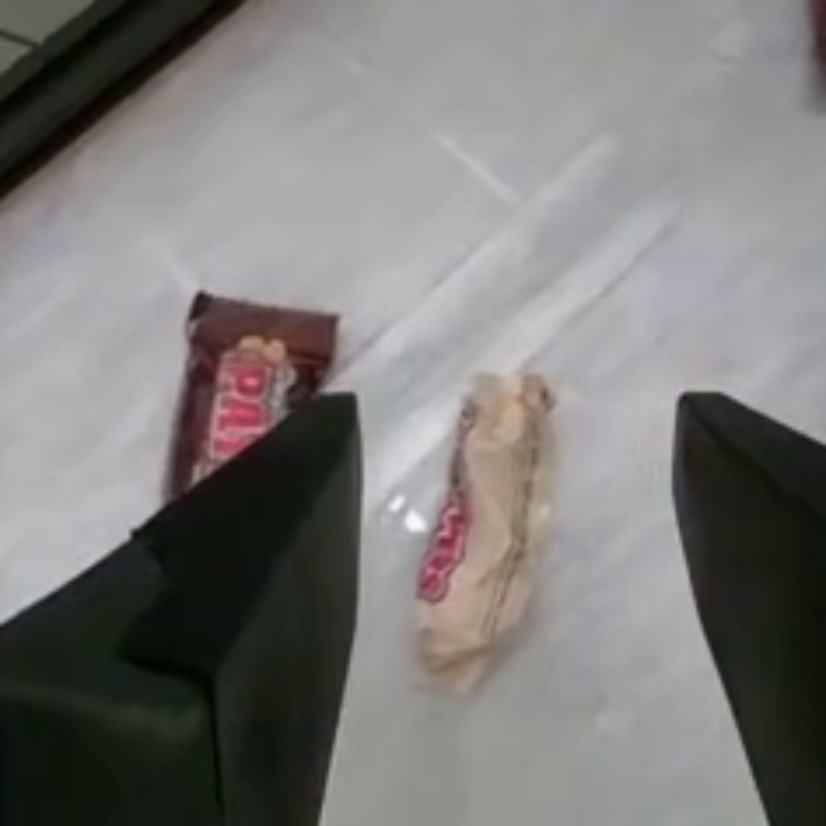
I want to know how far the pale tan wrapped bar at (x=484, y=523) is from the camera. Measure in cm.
Looks like 27.9 centimetres.

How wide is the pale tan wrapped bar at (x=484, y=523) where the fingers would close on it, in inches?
I'd estimate 1.0 inches.

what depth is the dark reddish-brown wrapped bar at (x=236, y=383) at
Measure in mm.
Depth: 289 millimetres.

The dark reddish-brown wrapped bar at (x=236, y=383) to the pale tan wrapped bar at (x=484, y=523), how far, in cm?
I get 7.2 centimetres.

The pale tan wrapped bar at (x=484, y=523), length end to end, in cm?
I'd say 8.0 centimetres.

